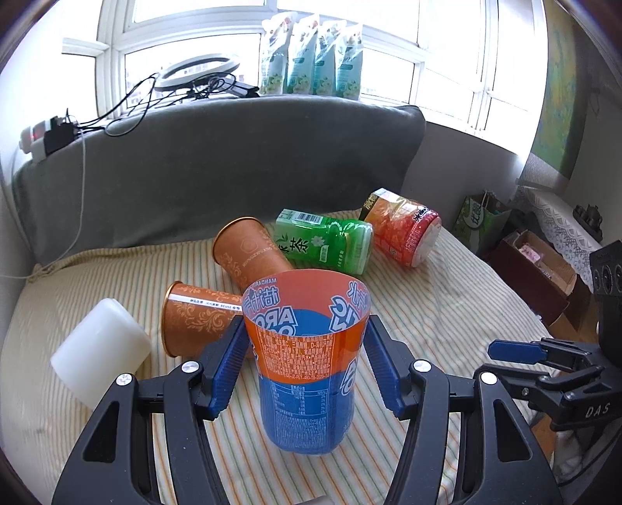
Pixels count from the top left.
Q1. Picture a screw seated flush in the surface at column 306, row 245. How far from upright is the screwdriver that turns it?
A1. 67°

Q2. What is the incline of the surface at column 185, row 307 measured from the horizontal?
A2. 21°

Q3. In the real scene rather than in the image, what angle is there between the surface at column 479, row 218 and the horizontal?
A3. 87°

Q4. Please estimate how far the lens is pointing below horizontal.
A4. 40°

